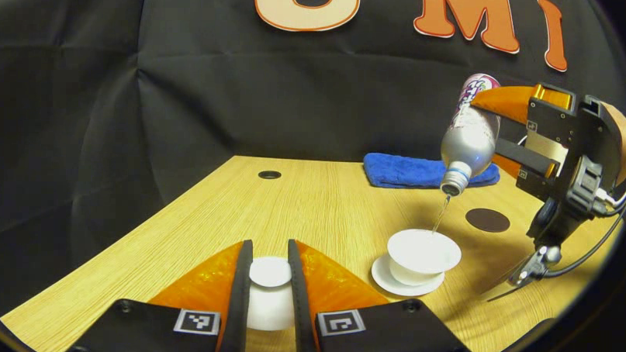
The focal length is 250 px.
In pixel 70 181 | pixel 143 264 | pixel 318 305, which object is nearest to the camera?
pixel 318 305

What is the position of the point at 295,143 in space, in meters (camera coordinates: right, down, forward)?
(-0.049, -0.104, 0.683)

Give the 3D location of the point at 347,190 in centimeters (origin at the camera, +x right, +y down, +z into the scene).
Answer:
(7.5, 3.6, 53.6)

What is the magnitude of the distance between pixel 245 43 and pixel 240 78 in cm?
11.3

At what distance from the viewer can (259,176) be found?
0.58 meters

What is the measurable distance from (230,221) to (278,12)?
578 millimetres

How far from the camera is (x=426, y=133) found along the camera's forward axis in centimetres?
63.5

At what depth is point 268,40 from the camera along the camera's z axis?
54.1cm

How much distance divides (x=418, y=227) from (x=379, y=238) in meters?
0.08

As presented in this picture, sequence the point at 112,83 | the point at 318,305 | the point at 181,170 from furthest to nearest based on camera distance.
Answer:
the point at 181,170
the point at 112,83
the point at 318,305

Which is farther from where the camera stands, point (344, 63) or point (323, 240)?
point (344, 63)

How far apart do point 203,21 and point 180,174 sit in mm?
512

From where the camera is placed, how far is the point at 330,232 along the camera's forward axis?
368mm

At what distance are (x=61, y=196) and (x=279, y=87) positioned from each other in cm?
60.5

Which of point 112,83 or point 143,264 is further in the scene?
point 112,83

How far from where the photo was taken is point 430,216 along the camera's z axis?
1.360ft

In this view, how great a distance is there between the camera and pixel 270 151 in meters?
0.70

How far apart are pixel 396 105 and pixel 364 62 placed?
0.497 feet

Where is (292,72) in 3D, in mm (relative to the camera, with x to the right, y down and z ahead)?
(-46, -300, 584)

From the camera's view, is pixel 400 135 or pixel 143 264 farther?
pixel 400 135

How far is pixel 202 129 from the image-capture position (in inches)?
25.05

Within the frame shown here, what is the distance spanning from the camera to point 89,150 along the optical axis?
0.37 m

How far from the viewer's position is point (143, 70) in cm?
48.4
